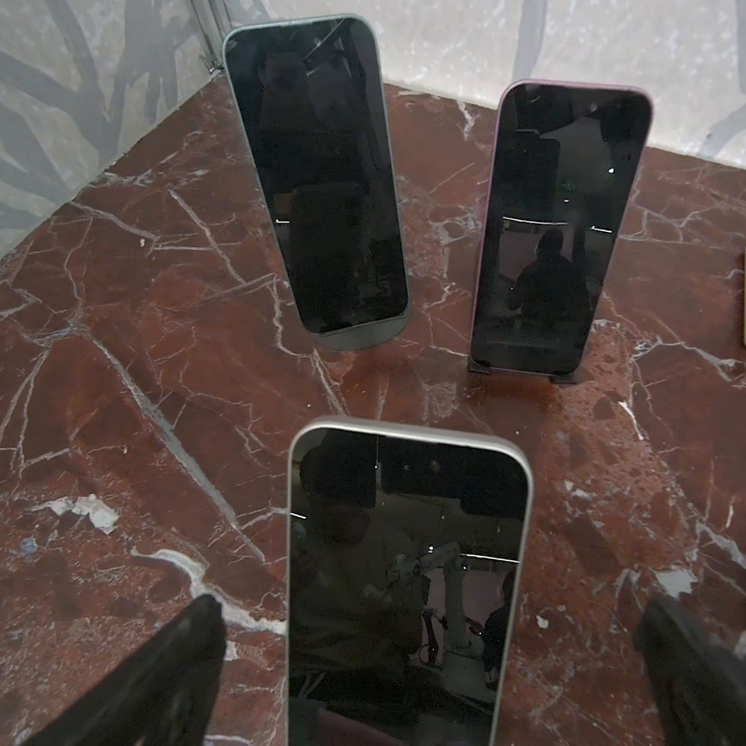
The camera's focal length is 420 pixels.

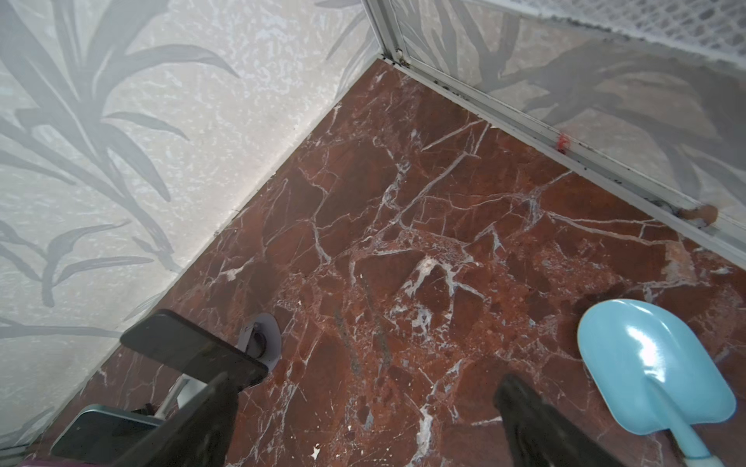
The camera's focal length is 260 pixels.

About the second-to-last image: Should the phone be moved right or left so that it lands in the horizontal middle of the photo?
left
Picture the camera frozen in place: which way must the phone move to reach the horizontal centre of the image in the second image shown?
right
